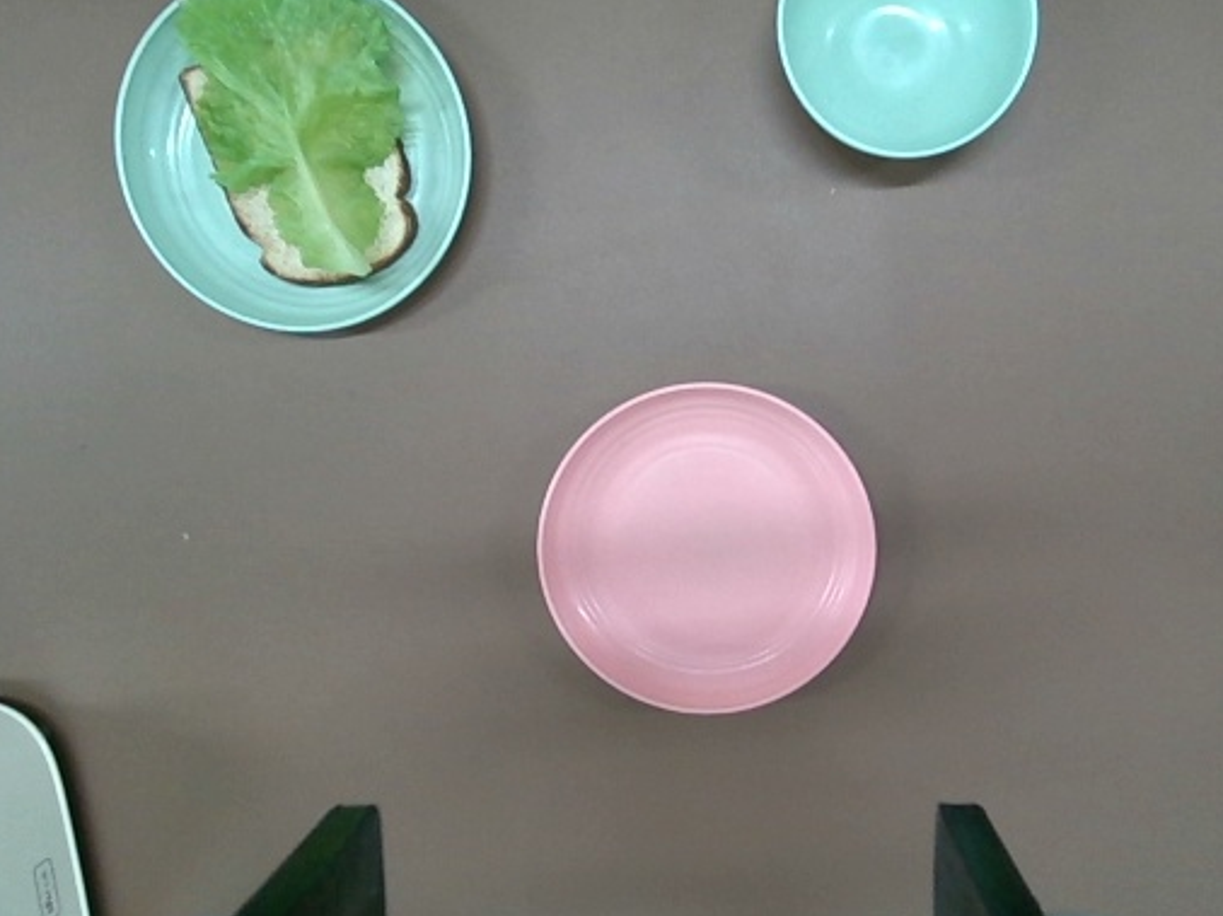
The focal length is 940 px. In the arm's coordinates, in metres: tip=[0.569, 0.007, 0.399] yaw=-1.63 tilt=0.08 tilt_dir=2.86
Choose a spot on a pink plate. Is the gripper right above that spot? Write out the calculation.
Pink plate: at (704, 547)
Going straight down, the gripper lands at: (715, 465)
Offset right in the image ~ -0.008 m
Offset up in the image ~ -0.051 m
Image right, in the arm's axes = (cos(yaw), sin(yaw)) = (cos(-1.63), sin(-1.63)) = (-0.059, -0.998)
Image up, in the arm's axes = (-sin(yaw), cos(yaw)) = (0.998, -0.059)
Move = offset right * image right + offset up * image up = -0.008 * (-0.059, -0.998) + (-0.051) * (0.998, -0.059) = (-0.050, 0.011) m
Goal = tip + move = (0.569, 0.007) + (-0.050, 0.011) = (0.519, 0.018) m
Distance to move = sqrt((-0.050)**2 + 0.011**2) = 0.051 m
Lined up (within 0.02 m)? 0.051 >= 0.02, so no
